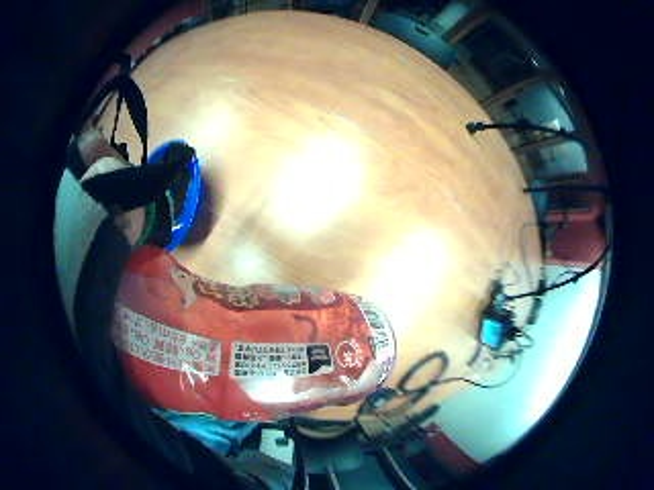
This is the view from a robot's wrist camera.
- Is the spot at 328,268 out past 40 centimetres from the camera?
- No.
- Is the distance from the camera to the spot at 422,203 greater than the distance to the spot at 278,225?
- Yes.
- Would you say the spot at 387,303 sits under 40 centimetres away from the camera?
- Yes.
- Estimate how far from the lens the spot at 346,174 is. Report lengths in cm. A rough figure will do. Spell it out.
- Twenty-two centimetres.
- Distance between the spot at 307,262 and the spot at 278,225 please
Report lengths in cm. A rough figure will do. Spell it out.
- Six centimetres.
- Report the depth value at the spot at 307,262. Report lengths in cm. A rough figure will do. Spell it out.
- Twenty-one centimetres.
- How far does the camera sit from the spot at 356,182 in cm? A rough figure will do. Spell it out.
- Twenty-two centimetres.
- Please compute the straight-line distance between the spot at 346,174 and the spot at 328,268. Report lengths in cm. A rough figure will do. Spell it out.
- Fourteen centimetres.
